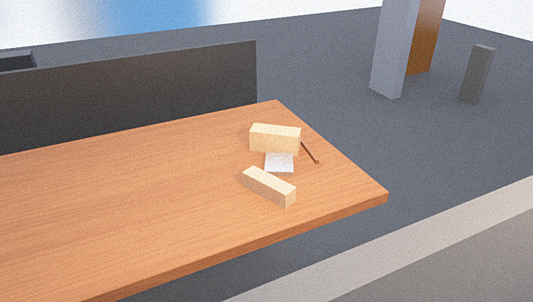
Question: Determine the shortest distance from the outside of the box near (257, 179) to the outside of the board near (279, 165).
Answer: Approximately 24 mm

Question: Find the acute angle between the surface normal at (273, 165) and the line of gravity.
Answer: Approximately 0 deg

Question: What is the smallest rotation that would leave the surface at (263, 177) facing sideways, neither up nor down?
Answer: Approximately 90 deg

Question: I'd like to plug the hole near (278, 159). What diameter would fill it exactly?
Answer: Approximately 19 mm

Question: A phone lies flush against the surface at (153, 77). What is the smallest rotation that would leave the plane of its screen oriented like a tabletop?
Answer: Approximately 90 deg

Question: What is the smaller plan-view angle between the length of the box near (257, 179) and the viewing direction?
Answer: Approximately 49 deg

